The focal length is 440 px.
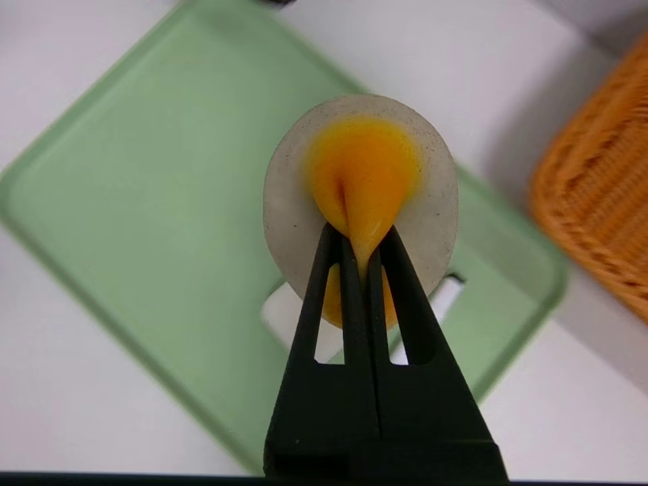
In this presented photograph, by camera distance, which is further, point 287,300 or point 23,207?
point 23,207

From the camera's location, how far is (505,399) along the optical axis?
0.316m

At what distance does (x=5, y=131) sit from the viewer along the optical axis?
353 mm

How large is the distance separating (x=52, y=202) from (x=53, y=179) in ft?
0.064

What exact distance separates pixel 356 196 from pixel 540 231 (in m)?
0.277

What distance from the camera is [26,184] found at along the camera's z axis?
342mm

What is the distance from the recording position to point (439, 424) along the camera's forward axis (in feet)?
0.212

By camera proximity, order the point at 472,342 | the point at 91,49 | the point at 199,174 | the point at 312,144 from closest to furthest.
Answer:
the point at 312,144 → the point at 472,342 → the point at 199,174 → the point at 91,49

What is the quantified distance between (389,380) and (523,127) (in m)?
0.344

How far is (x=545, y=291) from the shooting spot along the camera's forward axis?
0.329 m

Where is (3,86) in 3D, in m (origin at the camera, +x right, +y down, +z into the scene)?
(-0.269, -0.132, 0.361)

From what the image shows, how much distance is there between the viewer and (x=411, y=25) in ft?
1.233

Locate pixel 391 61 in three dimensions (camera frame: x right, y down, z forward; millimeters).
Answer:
(56, -152, 368)

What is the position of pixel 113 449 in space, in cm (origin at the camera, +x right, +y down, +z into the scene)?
(-15.0, 14.8, 30.7)

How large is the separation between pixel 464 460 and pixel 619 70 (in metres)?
0.298

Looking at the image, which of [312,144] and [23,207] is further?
[23,207]

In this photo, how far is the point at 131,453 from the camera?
307mm

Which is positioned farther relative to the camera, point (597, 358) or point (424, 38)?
point (424, 38)

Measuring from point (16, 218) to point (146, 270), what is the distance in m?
0.113

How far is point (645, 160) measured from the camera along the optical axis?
340 millimetres

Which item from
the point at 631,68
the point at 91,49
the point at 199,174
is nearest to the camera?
the point at 631,68

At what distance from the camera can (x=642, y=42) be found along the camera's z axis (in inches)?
10.70

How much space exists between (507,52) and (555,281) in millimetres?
196
